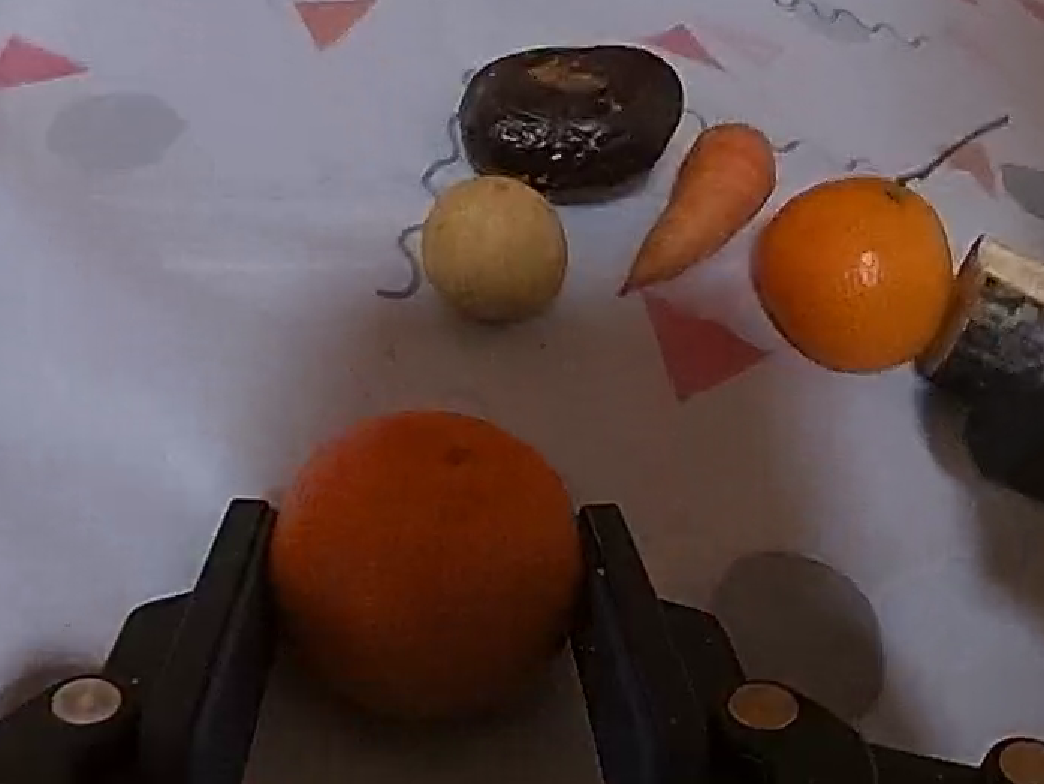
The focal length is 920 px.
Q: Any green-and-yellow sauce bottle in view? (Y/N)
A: N
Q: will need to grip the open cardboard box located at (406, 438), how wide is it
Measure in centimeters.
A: not in the image
